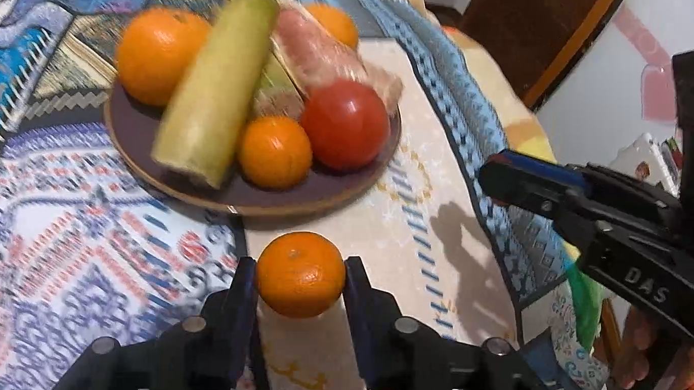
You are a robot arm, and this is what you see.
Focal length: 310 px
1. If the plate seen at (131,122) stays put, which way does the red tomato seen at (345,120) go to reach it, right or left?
left
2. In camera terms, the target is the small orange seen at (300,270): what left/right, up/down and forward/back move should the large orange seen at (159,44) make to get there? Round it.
right: 3 inches / down: 4 inches / back: 1 inch
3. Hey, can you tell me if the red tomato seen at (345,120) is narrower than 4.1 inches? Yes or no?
yes
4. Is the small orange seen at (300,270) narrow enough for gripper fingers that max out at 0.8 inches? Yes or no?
no
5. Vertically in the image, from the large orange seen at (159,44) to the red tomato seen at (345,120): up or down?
down
